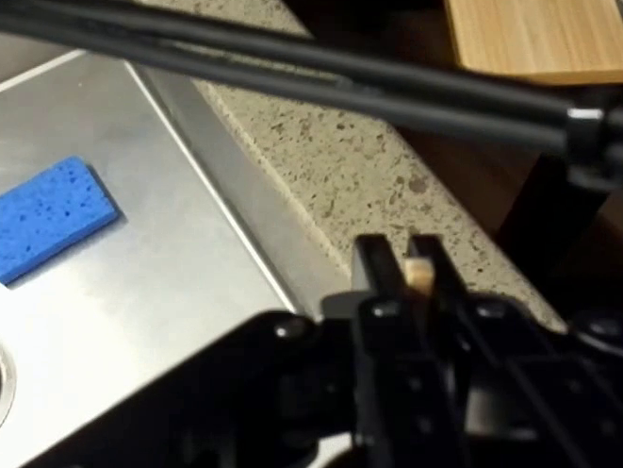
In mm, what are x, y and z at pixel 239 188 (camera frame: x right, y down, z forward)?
(-55, -35, 526)

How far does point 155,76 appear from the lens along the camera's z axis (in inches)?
24.63

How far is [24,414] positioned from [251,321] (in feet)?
1.522

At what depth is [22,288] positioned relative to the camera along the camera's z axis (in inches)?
22.30

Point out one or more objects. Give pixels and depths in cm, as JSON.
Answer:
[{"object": "chopstick", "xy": [418, 276], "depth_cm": 15.8}, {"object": "blue sponge", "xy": [40, 221], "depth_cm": 57.3}]

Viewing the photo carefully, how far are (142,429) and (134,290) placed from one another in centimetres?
48.6

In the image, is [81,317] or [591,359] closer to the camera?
[591,359]

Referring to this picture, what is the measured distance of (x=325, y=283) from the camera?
44.9cm

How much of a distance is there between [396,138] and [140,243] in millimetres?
250

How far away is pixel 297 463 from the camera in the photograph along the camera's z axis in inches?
4.90

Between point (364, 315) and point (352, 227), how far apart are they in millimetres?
292

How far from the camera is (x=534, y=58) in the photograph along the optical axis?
0.544 m

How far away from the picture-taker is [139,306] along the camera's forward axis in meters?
0.558

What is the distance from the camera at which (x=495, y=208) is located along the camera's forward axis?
1.387m

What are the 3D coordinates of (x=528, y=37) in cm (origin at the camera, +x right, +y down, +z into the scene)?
(17.1, -15.6, 55.4)

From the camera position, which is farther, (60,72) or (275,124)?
(60,72)

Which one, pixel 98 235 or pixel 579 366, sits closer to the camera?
pixel 579 366

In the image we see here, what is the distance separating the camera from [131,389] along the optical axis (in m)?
0.529
